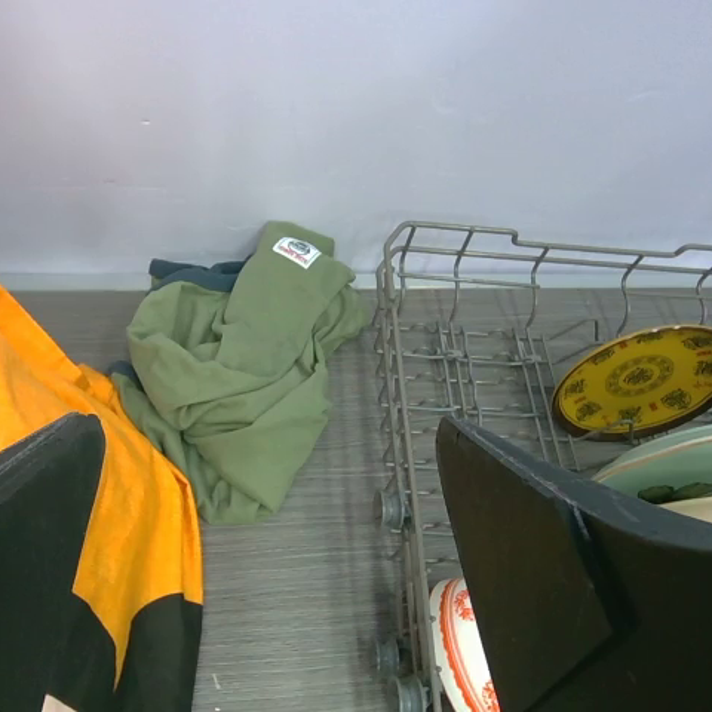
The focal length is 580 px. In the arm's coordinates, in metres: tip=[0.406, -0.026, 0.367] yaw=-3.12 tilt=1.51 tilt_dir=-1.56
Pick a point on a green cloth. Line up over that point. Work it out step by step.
Green cloth: pixel (226, 396)
Going straight down, the gripper lands at: (244, 659)
Gap right in the image ~ -0.021 m
Gap up in the image ~ 0.180 m
Image right, in the arm's axes = (cos(yaw), sin(yaw)) = (cos(-3.12), sin(-3.12)) = (-1.000, -0.022)
Image up, in the arm's axes = (-sin(yaw), cos(yaw)) = (0.022, -1.000)
Move = gap right * image right + gap up * image up = -0.021 * (-1.000, -0.022) + 0.180 * (0.022, -1.000) = (0.025, -0.180) m
Goal = tip + move = (0.406, -0.026) + (0.025, -0.180) = (0.431, -0.206) m
Length of the move = sqrt(0.025**2 + (-0.180)**2) = 0.182 m
Lined up already (within 0.02 m)? 0.182 >= 0.02, so no
